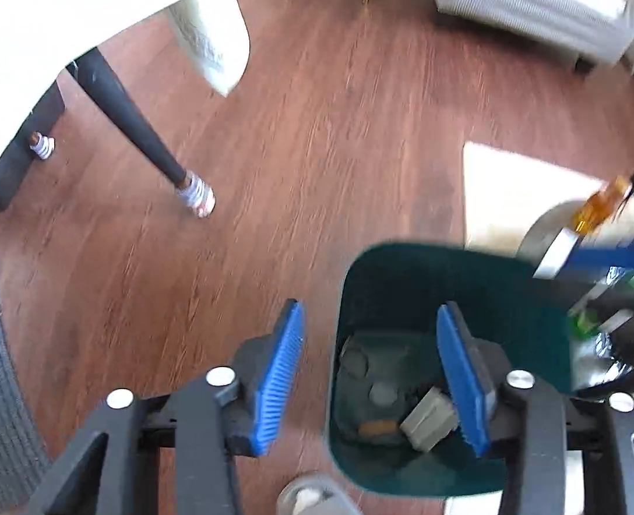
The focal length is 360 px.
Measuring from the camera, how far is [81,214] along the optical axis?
652 millimetres

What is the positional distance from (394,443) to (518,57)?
1.170 meters

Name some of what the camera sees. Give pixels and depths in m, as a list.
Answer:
- rug (507,183): 0.690 m

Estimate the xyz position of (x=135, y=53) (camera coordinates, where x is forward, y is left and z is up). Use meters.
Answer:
(0.885, 0.598, 0.603)

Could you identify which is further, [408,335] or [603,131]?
[603,131]

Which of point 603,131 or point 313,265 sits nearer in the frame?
point 313,265

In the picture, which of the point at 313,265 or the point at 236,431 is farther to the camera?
the point at 313,265

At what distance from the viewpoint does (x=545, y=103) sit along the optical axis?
81.8 centimetres

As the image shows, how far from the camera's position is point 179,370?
53.7 centimetres

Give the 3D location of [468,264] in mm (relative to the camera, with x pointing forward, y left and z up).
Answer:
(334, -150, -9)

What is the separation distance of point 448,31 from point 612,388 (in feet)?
3.702

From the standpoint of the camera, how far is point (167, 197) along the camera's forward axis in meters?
0.669

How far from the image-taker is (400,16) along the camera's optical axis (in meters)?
0.971

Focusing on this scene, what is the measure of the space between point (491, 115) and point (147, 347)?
0.924 meters

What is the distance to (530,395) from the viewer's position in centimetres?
6.8

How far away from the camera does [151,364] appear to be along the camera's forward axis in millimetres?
539

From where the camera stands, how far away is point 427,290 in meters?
0.406

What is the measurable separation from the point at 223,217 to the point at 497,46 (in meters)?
1.029
